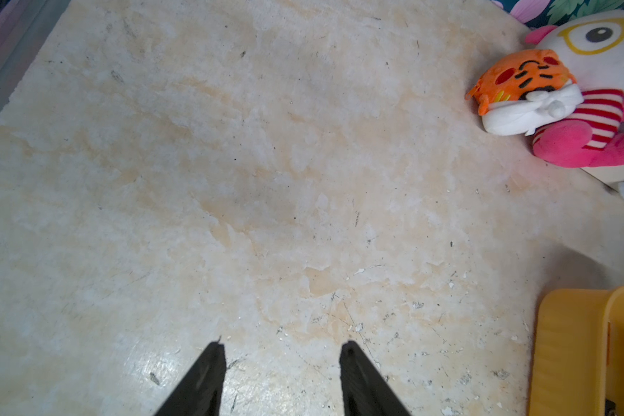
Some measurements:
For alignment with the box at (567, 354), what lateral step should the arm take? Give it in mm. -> right by 313 mm
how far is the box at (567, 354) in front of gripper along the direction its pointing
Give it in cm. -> 11.2 cm
